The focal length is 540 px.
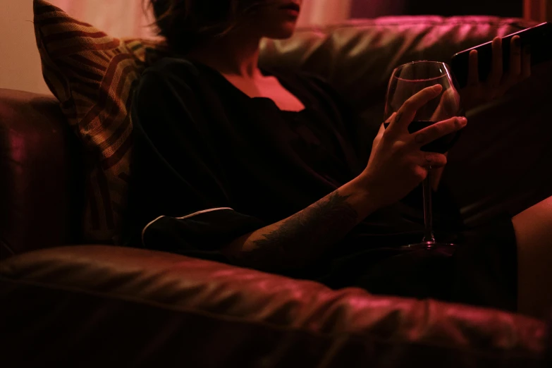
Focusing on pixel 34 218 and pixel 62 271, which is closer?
pixel 62 271

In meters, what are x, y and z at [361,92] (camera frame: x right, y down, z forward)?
(0.23, -0.24, 1.45)

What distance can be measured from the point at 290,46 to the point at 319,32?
96 millimetres

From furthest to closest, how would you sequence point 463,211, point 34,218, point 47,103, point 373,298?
1. point 463,211
2. point 47,103
3. point 34,218
4. point 373,298

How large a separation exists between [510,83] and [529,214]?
366 millimetres

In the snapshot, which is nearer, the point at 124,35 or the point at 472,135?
the point at 472,135

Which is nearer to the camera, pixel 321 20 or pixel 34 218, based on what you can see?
pixel 34 218

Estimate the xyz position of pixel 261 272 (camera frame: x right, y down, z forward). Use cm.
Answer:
(-2, 10, 62)

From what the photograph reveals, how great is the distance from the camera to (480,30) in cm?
139

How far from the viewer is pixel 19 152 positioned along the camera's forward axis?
85 cm

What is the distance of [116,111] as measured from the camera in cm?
101

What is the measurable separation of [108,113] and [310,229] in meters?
0.43

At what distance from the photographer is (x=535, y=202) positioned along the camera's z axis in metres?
1.30

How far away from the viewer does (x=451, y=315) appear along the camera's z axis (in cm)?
49

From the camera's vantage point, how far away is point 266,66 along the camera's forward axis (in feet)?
5.02

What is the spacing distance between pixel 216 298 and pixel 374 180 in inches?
17.5

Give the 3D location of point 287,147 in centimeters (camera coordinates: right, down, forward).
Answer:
(2, -7, 111)

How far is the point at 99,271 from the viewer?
0.56 m

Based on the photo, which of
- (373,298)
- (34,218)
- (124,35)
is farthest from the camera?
(124,35)

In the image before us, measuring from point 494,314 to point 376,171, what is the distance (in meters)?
0.42

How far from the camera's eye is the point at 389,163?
85 centimetres

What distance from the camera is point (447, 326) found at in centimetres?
47

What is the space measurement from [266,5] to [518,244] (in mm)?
733
